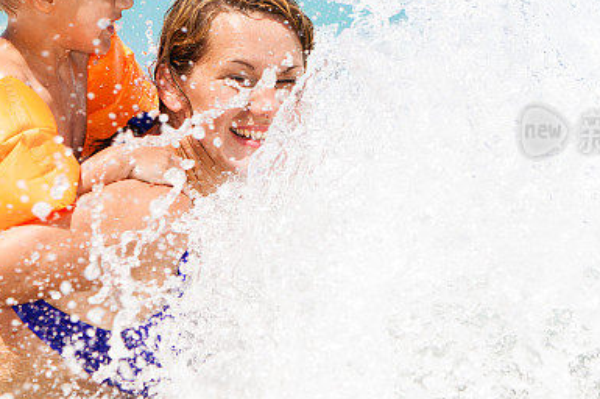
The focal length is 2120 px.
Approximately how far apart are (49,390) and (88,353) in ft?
0.85

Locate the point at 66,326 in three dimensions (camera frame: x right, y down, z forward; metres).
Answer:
(-0.79, 0.43, 7.19)

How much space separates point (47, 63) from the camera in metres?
7.35

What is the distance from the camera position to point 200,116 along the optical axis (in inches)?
283

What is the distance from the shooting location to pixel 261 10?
7326 mm

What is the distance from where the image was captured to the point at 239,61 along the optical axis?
7.15m

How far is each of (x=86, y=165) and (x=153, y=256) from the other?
395mm

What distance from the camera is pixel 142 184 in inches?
275

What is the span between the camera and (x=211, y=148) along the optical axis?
7274mm

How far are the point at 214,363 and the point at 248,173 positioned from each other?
81 centimetres

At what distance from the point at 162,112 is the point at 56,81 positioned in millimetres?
948

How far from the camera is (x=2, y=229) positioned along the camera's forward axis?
261 inches

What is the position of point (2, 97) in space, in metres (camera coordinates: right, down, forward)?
(-0.94, -0.32, 6.67)

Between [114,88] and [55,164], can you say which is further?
[114,88]

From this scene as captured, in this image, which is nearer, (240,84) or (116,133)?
(240,84)

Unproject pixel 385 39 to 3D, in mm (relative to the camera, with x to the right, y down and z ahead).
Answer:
(314, -584, 7754)

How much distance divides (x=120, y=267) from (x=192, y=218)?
1.12 ft

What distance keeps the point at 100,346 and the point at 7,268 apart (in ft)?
2.70

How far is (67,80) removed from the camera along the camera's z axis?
7607mm

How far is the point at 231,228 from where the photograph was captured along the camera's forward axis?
7.01 meters
